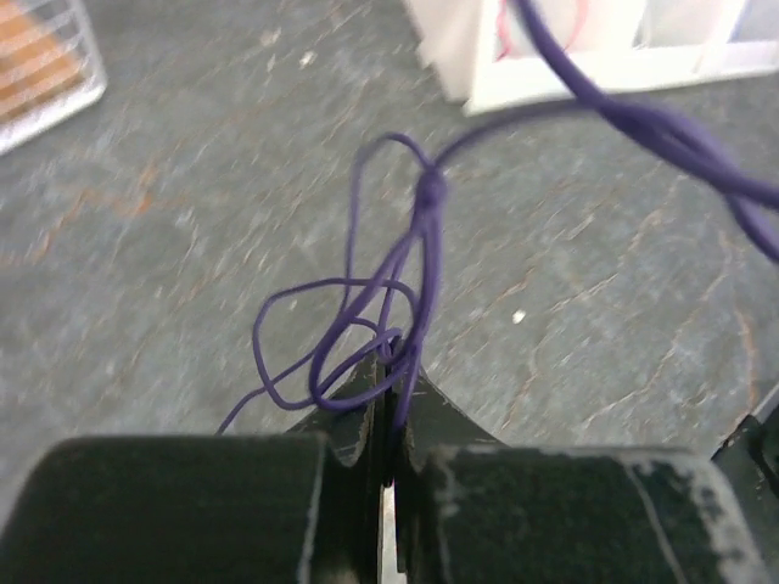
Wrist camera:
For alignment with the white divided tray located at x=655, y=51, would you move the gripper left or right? right
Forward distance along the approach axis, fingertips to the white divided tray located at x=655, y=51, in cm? 27.3 cm
